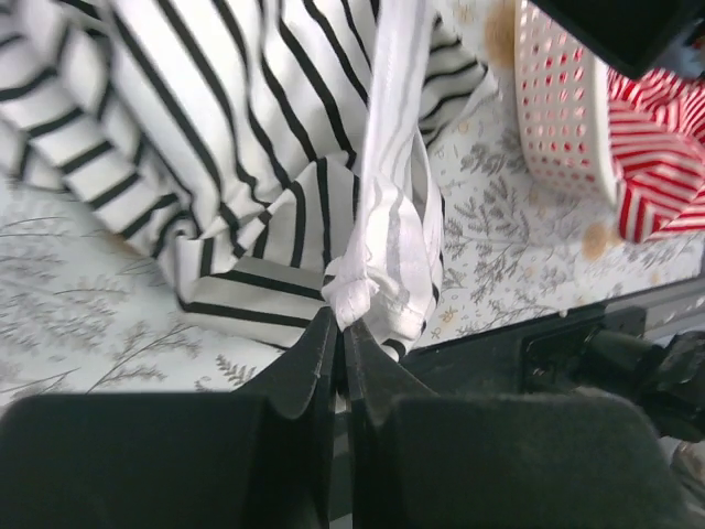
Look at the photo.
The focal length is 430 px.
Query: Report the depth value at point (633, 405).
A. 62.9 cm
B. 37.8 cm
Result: B. 37.8 cm
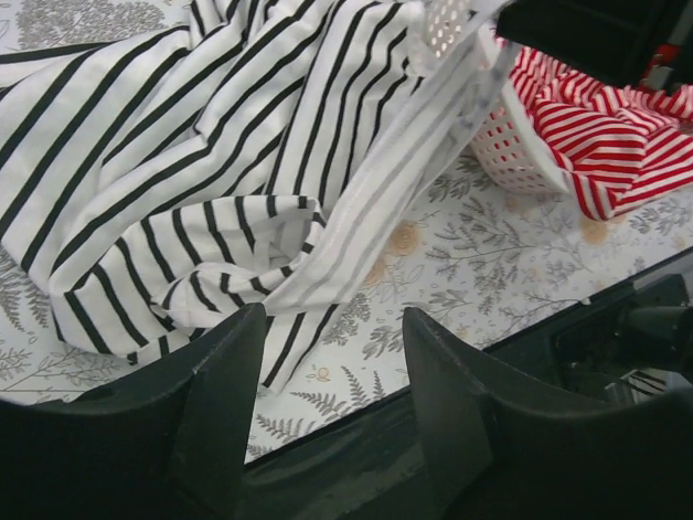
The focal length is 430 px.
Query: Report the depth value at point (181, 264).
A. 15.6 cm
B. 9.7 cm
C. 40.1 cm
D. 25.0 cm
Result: D. 25.0 cm
